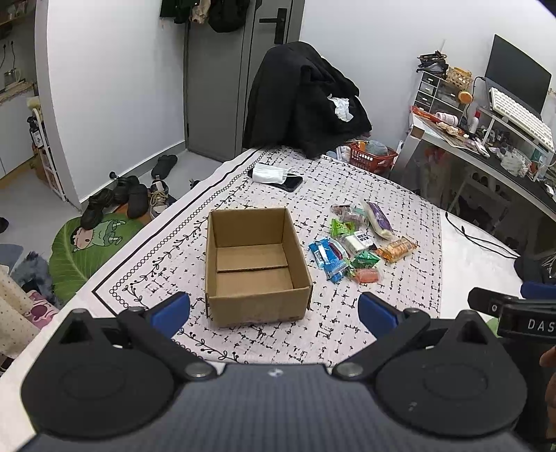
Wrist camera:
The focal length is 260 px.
Prompt: Is the surface at (356,88) nearer the camera than the surface at (133,212), or is it the reverse?
Response: the surface at (356,88)

Prompt: Is the surface at (204,23) nearer the camera than the surface at (256,360), or is it the reverse?
Response: the surface at (256,360)

Prompt: Is the surface at (160,287) nearer the camera than the surface at (408,46), or is it the reverse?
Response: the surface at (160,287)

Prompt: From the surface at (356,88), how far is the surface at (427,327)? Answer in metres.
Response: 1.143 m

